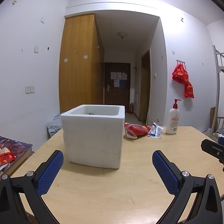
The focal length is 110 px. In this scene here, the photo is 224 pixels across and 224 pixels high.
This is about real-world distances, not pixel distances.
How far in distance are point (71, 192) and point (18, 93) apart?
1.096 metres

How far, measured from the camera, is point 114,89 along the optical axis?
4170mm

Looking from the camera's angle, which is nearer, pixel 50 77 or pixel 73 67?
pixel 50 77

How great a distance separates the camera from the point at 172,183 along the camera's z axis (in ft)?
0.196

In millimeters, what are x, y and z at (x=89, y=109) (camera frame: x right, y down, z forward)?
(-90, -12, 415)

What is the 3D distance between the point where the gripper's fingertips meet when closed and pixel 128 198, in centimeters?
16.3

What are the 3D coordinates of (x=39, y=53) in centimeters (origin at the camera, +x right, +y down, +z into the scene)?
(-92.5, -79.0, 98.6)

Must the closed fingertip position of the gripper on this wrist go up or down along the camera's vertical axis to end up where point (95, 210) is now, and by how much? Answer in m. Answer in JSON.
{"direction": "down", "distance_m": 0.155}

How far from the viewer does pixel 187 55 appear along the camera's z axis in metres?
1.420

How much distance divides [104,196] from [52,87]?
1671mm

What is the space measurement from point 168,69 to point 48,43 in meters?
1.935

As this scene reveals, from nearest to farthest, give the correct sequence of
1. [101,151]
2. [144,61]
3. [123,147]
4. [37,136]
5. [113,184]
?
[113,184]
[101,151]
[123,147]
[37,136]
[144,61]

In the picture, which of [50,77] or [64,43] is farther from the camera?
[64,43]

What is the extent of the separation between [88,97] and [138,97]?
2.177m

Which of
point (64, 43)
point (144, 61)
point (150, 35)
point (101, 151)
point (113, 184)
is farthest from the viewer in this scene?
point (144, 61)

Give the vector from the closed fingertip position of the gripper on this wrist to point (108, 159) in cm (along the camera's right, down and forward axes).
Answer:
(-0.5, 8.8, 14.8)

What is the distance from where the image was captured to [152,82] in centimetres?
220.9

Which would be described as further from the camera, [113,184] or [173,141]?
[173,141]

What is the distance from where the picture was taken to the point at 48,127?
131.1 centimetres

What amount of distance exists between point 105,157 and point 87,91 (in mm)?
1547

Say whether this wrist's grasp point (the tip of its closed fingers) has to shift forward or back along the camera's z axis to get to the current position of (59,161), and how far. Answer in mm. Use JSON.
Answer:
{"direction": "back", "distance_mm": 37}

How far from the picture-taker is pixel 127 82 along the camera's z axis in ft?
13.487

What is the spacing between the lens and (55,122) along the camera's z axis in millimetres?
1419

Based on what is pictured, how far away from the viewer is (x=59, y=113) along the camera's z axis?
1.733 metres

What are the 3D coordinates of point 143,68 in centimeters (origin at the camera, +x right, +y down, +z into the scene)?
(94.0, -130.8, 290.9)

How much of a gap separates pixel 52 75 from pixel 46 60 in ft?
0.992

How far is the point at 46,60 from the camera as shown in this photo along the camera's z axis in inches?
46.31
